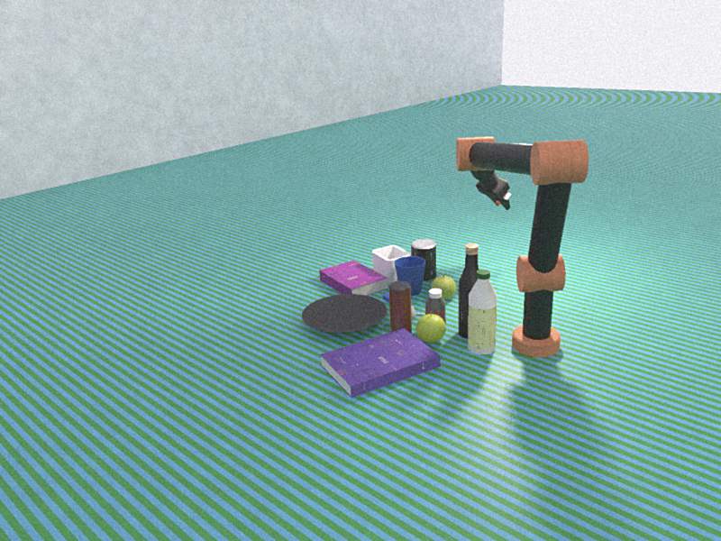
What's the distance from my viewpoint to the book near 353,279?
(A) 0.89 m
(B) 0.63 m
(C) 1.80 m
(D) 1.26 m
C

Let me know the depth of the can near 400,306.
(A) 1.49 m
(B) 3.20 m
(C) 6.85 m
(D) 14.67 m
A

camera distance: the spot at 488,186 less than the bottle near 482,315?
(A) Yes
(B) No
B

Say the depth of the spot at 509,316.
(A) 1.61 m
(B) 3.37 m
A

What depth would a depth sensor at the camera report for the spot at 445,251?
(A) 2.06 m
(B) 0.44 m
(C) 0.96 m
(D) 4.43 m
A

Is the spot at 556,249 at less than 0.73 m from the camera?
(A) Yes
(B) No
B

